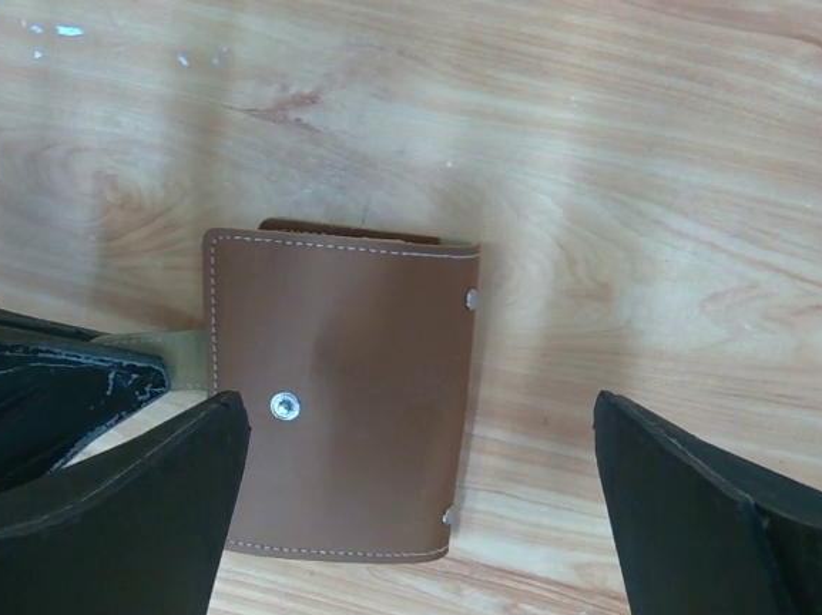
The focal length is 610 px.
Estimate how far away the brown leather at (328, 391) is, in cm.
18.5
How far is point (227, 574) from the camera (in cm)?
22.9
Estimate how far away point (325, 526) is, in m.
0.195
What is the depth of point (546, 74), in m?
0.176
